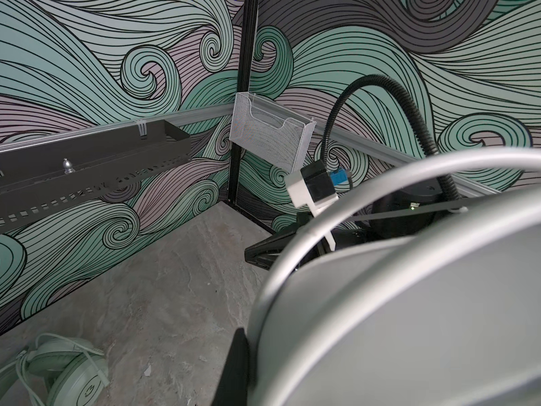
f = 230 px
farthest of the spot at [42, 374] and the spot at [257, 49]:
the spot at [257, 49]
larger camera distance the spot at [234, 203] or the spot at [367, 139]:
the spot at [234, 203]
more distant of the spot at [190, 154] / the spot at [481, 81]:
the spot at [190, 154]
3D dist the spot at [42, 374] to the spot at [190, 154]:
61.6 centimeters
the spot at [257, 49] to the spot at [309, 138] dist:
32.3 centimeters
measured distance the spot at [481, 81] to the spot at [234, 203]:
85.5 centimeters
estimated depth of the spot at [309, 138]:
71.0 centimeters
